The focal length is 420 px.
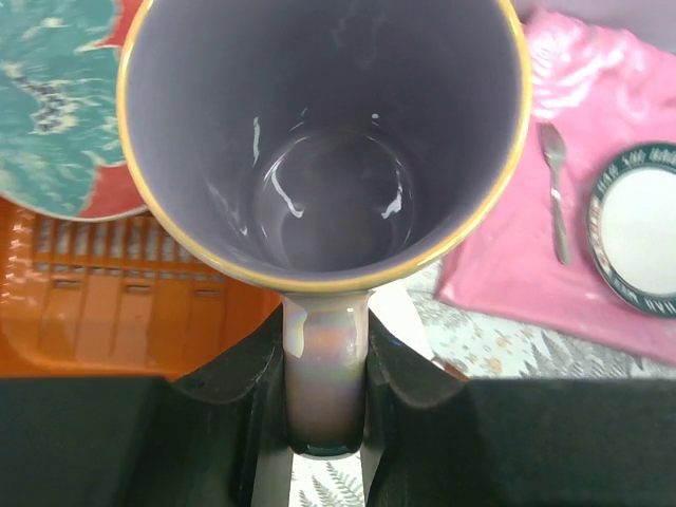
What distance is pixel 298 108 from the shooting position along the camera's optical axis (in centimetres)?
14.5

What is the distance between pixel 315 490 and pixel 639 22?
63.7 centimetres

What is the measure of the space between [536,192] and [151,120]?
0.458m

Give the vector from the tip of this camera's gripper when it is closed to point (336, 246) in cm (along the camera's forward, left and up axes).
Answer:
(0.0, -0.4, 2.2)

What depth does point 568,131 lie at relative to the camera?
1.556 feet

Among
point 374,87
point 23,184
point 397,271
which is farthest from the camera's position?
point 23,184

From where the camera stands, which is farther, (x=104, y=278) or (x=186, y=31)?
(x=104, y=278)

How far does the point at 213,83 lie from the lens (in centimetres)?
11.3

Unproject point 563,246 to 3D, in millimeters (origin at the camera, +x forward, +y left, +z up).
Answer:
(457, -260, 12)

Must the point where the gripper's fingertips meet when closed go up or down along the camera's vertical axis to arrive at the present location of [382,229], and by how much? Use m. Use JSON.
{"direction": "up", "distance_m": 0.028}

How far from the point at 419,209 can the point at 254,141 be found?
0.204 ft

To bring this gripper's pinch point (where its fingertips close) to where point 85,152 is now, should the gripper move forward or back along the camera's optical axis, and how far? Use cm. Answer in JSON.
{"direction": "forward", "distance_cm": 15.4}

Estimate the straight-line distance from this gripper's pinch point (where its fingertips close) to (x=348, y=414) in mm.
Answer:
52

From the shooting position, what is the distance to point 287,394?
0.105 metres

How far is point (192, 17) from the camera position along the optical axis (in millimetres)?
97

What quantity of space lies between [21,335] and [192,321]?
0.150m

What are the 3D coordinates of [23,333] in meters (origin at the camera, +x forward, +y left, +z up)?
(0.368, 0.275, -0.068)

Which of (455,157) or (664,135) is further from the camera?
(664,135)

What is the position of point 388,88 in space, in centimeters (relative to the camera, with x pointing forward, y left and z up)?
(13.2, -1.9, 5.4)

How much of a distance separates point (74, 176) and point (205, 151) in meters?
0.235

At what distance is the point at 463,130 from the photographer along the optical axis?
4.36 inches

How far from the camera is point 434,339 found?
1.428 ft

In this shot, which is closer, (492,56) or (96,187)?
(492,56)

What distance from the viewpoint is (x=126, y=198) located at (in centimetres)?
29.0

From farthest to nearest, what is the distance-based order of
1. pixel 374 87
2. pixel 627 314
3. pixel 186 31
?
pixel 627 314 > pixel 374 87 > pixel 186 31

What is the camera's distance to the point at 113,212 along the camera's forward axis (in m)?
0.285

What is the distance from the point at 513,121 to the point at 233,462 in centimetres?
8.4
